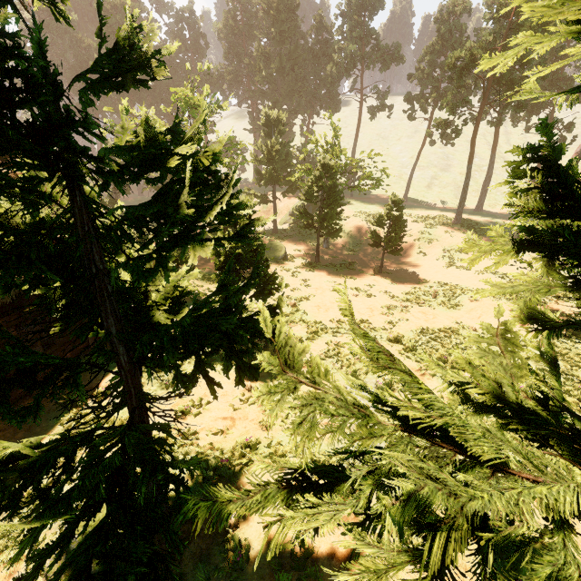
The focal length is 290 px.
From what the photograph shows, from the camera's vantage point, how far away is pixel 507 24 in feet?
85.5

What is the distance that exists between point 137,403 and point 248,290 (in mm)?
2618

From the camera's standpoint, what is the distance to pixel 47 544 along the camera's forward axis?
105 inches

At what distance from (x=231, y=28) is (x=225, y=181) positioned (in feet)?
198

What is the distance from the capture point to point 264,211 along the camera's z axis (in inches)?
1702

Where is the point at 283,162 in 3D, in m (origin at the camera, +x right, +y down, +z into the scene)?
(-0.84, -15.93, 36.03)

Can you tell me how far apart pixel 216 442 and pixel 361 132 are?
86852 mm

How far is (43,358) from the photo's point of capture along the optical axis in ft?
11.6

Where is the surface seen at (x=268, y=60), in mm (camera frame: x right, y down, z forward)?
(-3441, -35599, 44938)

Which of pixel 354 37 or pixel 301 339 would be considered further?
pixel 354 37

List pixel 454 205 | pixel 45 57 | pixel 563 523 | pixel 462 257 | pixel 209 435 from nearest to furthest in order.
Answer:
1. pixel 563 523
2. pixel 45 57
3. pixel 209 435
4. pixel 462 257
5. pixel 454 205

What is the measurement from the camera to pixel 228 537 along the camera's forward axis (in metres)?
5.08

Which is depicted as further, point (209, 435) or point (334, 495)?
point (209, 435)

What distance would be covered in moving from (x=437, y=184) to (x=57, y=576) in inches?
2457

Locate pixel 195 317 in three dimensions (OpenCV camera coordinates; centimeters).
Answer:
(-125, 35, 382)

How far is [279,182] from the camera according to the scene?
32.2 meters

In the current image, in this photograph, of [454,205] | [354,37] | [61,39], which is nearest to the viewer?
[354,37]

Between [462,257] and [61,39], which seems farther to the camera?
[61,39]

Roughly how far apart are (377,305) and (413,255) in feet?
45.3

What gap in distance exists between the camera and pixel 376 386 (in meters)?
10.2

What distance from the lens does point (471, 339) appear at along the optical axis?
4.90 meters

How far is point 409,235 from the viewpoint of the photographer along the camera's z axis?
30.4 meters

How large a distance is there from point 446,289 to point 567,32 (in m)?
19.2
